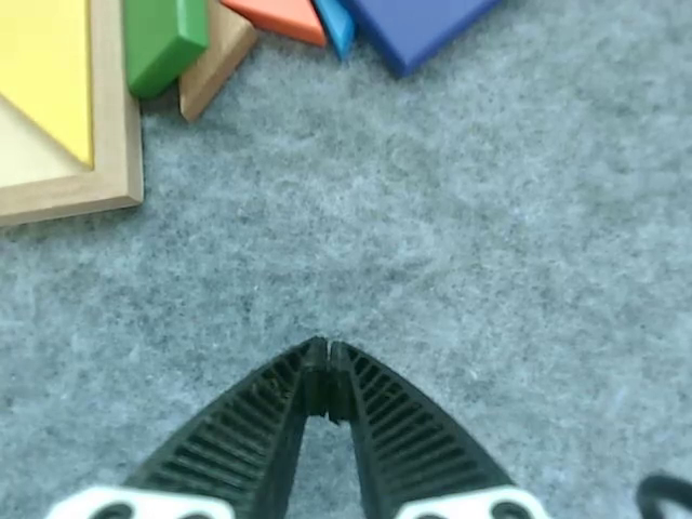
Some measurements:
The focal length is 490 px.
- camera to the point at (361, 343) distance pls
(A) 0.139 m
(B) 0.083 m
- A
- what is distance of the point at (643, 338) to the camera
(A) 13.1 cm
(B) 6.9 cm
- A
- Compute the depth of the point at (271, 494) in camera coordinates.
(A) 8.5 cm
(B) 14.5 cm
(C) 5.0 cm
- A
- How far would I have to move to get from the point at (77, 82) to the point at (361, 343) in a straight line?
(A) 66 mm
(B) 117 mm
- B
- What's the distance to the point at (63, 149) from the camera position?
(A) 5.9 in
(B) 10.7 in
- A
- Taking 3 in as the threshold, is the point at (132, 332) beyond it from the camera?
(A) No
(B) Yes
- B
